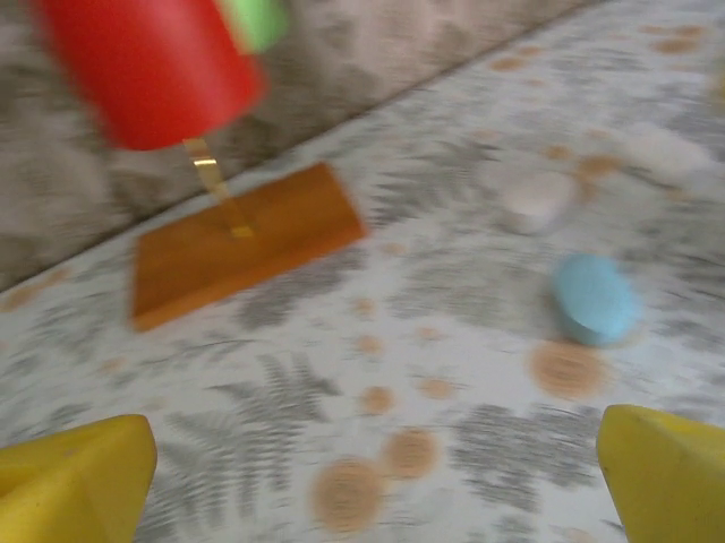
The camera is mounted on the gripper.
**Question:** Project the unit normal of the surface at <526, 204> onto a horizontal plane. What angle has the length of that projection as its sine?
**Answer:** ~3 degrees

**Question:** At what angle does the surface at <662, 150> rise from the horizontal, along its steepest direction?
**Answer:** ~5 degrees

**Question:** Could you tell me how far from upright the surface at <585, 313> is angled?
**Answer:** ~78 degrees

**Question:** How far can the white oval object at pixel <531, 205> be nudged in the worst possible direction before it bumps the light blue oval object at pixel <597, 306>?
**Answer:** ~52 mm

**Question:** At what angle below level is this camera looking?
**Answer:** ~44 degrees

